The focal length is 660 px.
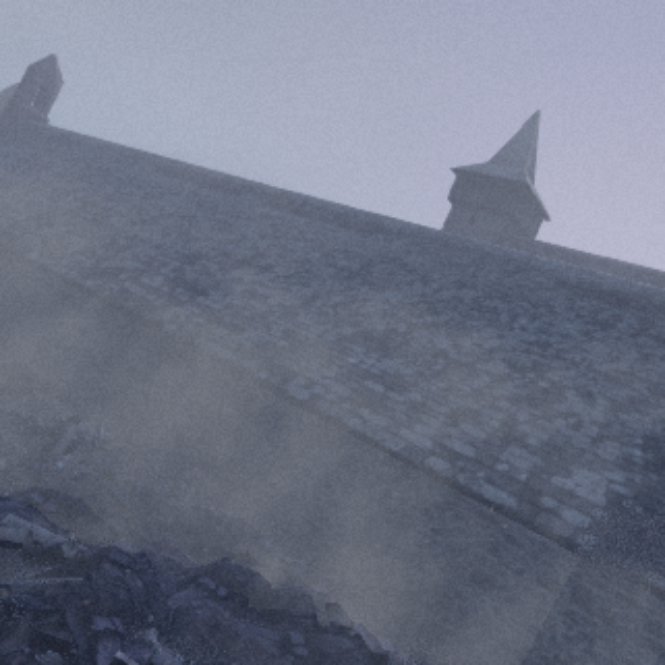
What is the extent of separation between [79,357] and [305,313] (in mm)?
6977

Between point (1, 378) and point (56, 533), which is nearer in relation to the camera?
point (56, 533)

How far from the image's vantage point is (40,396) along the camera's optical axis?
639 inches

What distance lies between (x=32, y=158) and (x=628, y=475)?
30300mm

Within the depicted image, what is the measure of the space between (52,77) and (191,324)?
2881cm

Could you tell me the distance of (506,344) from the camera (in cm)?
1564

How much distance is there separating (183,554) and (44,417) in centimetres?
664

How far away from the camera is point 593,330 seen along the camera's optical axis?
51.9 feet

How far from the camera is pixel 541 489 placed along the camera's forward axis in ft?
38.6

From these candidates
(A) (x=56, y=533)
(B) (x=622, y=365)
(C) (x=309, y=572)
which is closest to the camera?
(A) (x=56, y=533)

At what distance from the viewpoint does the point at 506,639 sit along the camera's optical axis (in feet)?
36.4

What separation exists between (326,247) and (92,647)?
15912 mm

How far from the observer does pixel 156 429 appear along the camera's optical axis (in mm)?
17089

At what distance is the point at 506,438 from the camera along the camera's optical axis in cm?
1296

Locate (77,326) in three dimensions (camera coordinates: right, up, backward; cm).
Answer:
(-752, 22, -2010)

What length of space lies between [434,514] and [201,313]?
29.1 ft

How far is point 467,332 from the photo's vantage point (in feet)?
53.3

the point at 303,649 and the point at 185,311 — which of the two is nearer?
the point at 303,649

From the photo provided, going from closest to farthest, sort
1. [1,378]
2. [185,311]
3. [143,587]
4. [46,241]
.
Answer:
[143,587], [1,378], [185,311], [46,241]

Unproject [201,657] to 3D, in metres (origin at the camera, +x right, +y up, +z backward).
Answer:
(-1.52, -3.80, -7.94)

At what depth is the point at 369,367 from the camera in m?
15.4

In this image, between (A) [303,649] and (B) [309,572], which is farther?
(B) [309,572]

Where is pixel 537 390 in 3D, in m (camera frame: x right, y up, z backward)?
(4.44, -1.23, -14.10)
